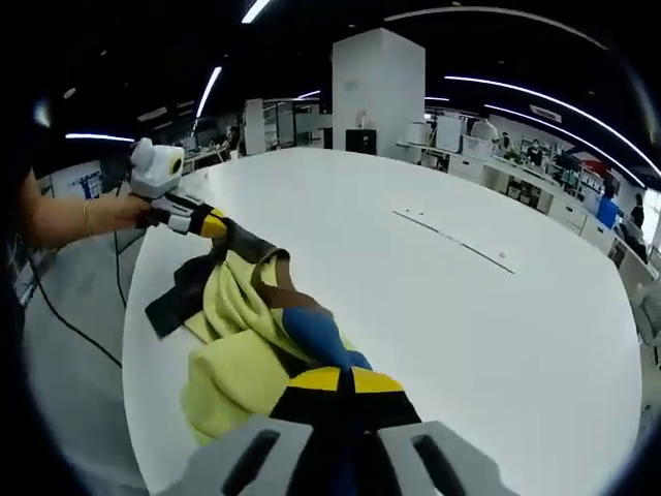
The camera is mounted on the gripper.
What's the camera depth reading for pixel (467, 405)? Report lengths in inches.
Roughly 5.6 inches.
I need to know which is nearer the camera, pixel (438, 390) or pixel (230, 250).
Pixel (438, 390).
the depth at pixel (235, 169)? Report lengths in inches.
Roughly 39.0 inches.
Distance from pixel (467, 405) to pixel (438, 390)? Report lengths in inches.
Roughly 1.3 inches.
